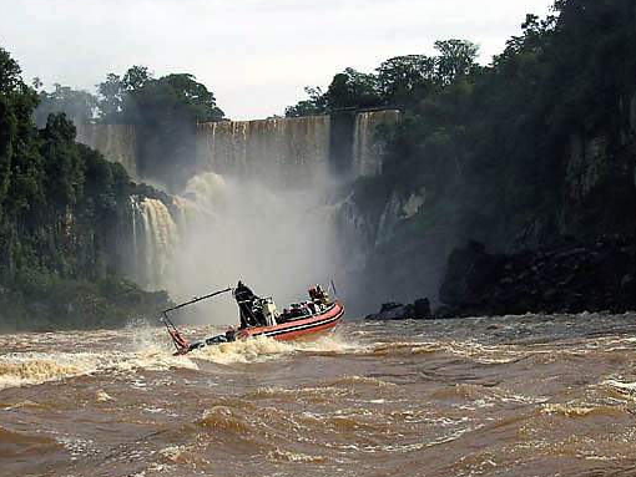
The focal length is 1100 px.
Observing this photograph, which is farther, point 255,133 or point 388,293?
point 255,133

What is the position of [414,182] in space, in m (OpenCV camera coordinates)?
(5.87, -3.41, 66.90)

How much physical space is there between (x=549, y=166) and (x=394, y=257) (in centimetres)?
1191

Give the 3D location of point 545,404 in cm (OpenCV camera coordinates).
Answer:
(310, 226, 1504)

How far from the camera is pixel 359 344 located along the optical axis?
30.2m

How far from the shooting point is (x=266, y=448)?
42.1 ft

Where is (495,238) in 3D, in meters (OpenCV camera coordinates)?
(9.13, 0.00, 56.73)

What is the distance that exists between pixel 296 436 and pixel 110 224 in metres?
49.7

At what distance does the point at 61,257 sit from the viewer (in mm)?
58088

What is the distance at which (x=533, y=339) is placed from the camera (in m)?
27.6

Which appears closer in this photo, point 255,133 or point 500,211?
point 500,211

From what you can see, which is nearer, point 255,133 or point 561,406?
point 561,406

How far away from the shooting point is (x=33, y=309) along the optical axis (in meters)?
52.9

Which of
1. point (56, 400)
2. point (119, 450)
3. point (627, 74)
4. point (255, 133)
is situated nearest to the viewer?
point (119, 450)

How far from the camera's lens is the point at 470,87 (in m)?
70.3

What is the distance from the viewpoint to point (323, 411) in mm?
15541

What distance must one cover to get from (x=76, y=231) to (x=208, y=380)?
4047cm

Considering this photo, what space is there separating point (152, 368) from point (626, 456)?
13.6m

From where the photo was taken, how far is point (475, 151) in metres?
62.5

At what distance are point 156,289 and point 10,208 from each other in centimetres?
1149

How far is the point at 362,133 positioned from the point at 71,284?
25629 mm

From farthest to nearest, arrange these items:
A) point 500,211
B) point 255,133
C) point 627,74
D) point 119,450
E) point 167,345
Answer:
point 255,133 → point 500,211 → point 627,74 → point 167,345 → point 119,450

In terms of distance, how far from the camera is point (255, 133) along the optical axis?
74239mm
